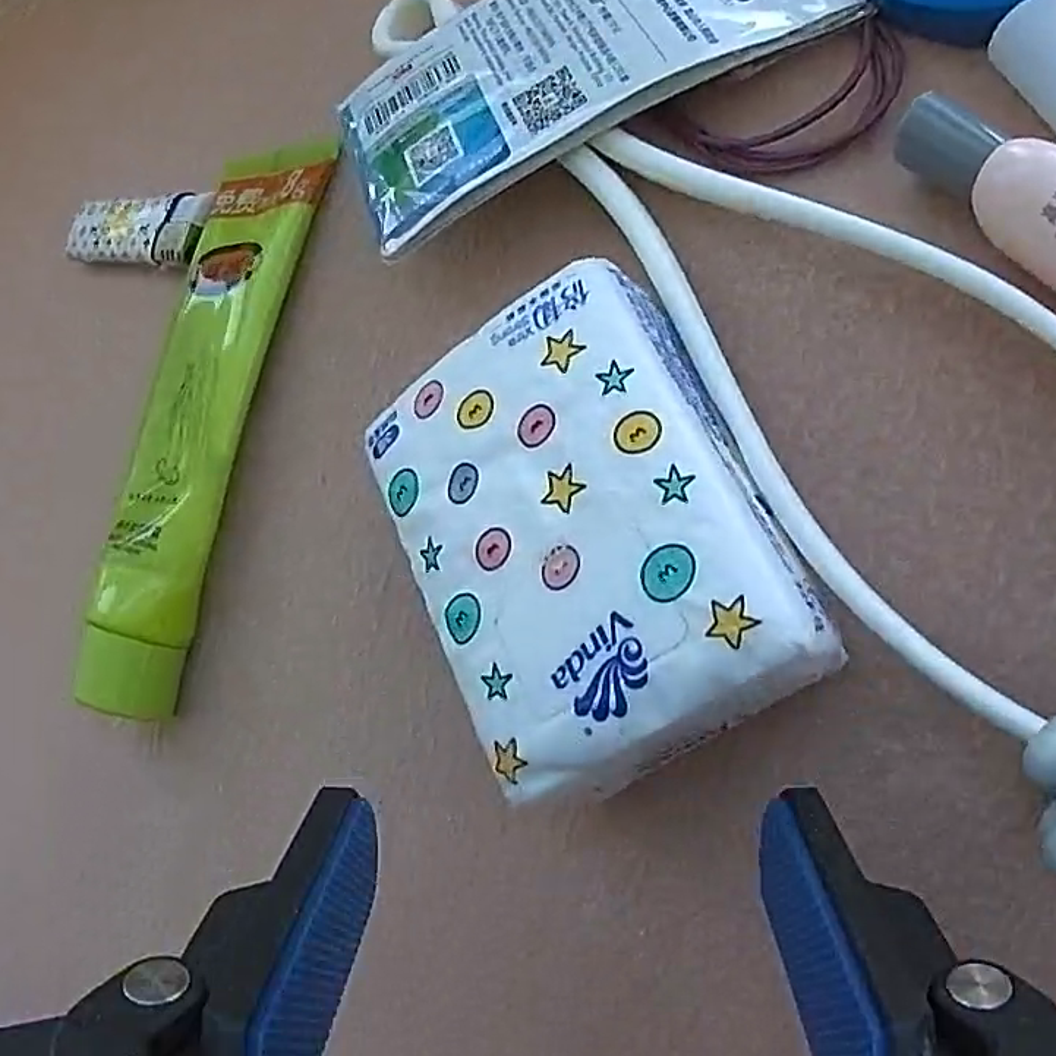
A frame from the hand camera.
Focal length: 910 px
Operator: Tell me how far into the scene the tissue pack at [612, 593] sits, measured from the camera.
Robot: About 12.7cm.
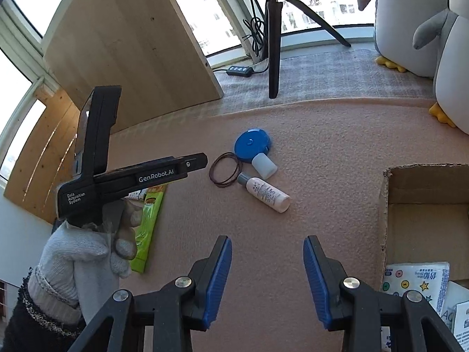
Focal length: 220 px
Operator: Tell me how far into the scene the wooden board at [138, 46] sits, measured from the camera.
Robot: About 30.3cm.
